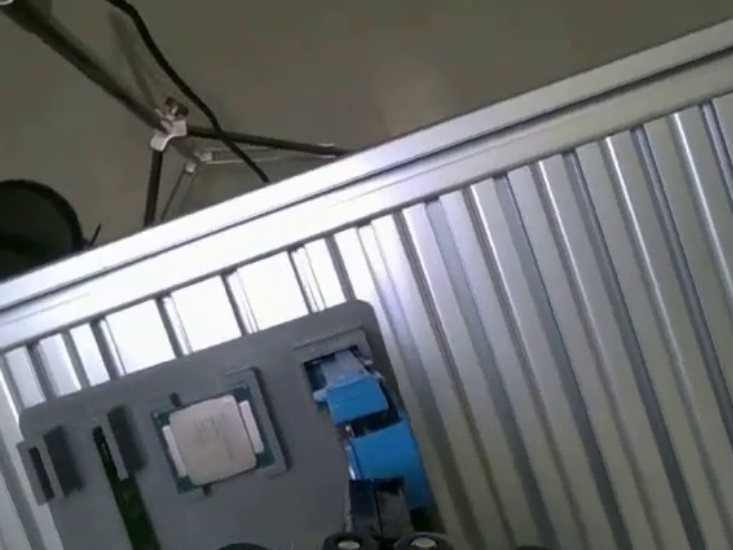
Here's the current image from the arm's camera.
Estimate the real-world distance between the spot at (539,431) and the spot at (207,501). Measure in inches. Just the number.
7.4
Could you estimate how far the spot at (451,496) is from the camera, in inches? Just the number.
13.2
How far does the spot at (207,501) lie from the point of view of this shot, in inches? Just the number.
12.7
Estimate the distance between the camera and the spot at (624,289). Measure in inches. Just the number.
13.8
Tell me if the spot at (590,141) is beyond 35in from the camera. Yes or no?
no
What is the depth value of the spot at (539,431), in inches? Just the number.
13.5
